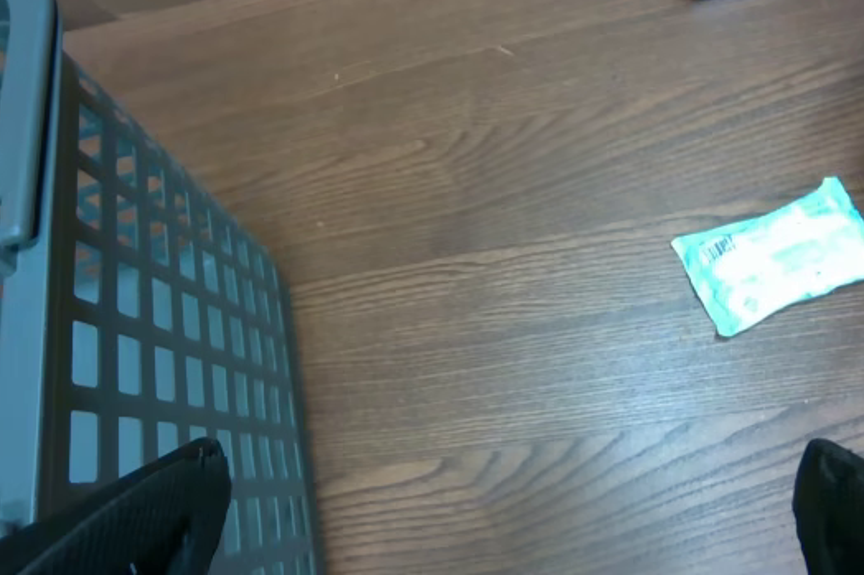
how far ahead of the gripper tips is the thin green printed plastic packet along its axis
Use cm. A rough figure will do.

roughly 30 centimeters

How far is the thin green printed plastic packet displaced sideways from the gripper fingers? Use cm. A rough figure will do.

right 21 centimeters

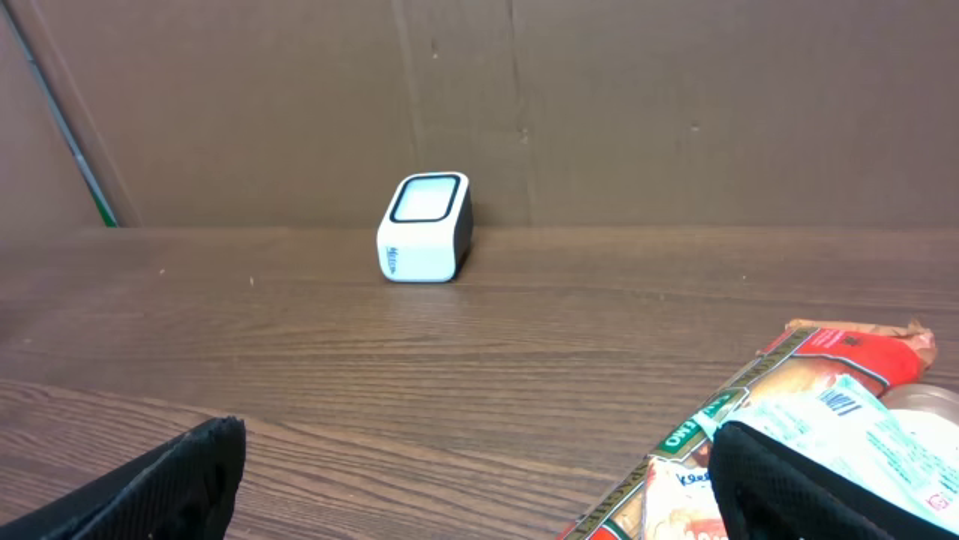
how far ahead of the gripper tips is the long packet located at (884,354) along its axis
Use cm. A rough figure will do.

roughly 17 centimeters

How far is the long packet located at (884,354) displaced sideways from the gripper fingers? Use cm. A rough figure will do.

right 24 centimeters

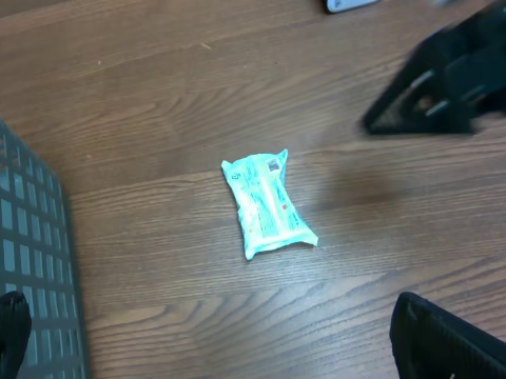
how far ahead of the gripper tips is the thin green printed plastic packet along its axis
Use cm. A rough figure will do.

roughly 26 centimeters

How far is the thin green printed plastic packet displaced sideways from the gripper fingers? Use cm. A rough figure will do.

right 8 centimeters

